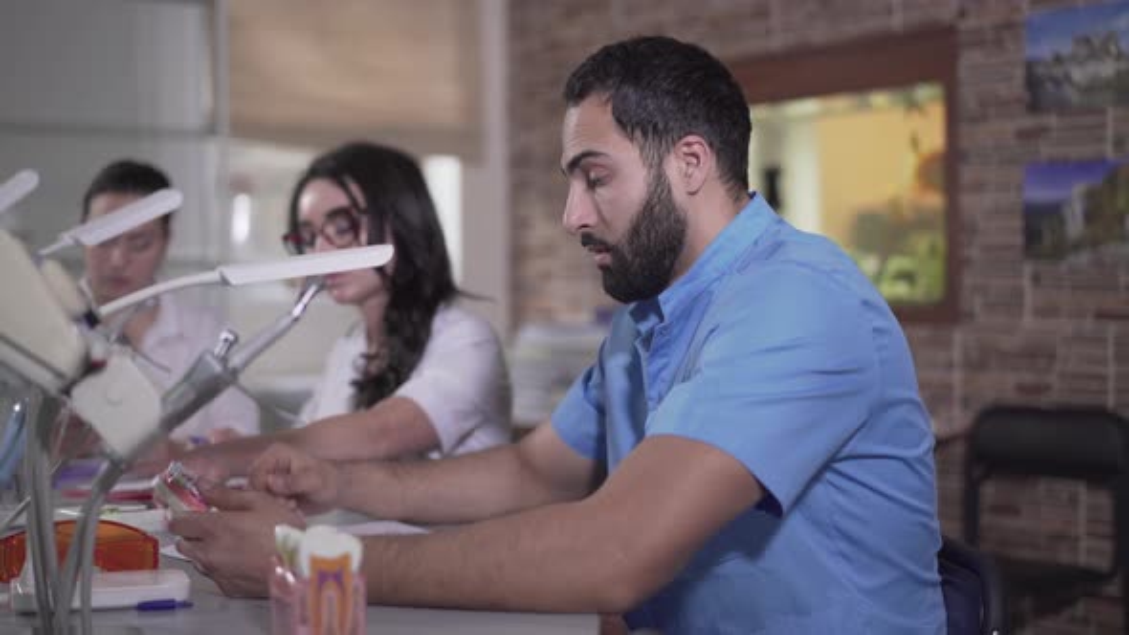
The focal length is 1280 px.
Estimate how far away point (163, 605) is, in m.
1.270
